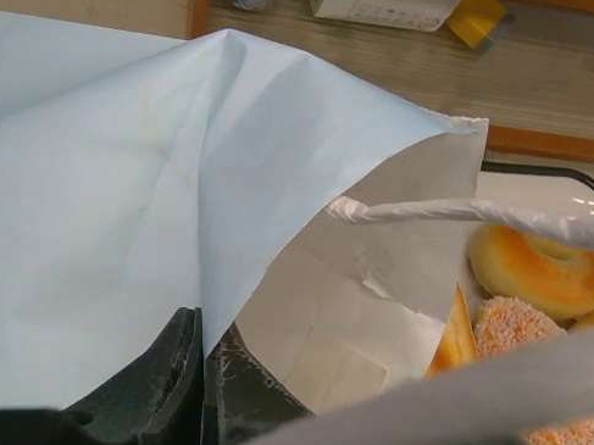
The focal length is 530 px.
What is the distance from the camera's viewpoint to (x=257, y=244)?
123 mm

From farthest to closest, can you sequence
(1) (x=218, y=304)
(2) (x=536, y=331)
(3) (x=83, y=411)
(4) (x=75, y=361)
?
(2) (x=536, y=331), (4) (x=75, y=361), (1) (x=218, y=304), (3) (x=83, y=411)

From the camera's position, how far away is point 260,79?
0.521 ft

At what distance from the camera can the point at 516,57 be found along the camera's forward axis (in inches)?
20.79

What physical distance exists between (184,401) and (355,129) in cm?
8.1

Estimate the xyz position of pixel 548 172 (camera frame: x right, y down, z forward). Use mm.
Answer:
(213, -43, 478)

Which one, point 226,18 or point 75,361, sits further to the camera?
point 226,18

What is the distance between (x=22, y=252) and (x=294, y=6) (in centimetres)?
33.6

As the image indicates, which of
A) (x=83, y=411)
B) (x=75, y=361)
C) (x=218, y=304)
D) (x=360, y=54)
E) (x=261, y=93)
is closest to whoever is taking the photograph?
(x=83, y=411)

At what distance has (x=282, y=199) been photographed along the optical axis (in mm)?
129

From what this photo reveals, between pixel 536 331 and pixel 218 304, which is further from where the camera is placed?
pixel 536 331

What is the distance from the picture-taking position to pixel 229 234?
13.0 centimetres

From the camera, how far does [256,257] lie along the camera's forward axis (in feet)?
0.394

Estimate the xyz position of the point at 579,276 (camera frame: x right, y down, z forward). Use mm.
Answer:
(194, 37, 387)

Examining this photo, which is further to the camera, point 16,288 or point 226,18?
point 226,18

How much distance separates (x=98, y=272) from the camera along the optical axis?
0.220 meters

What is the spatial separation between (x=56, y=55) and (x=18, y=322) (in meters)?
0.144

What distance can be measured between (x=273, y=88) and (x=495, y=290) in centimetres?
28.9

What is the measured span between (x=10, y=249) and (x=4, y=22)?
0.499ft

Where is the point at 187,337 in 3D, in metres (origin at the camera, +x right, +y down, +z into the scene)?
(-0.024, 0.025, 0.112)

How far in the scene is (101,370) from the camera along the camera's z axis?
21.5 centimetres

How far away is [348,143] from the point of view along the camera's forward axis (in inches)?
5.20

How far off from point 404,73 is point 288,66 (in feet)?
1.128
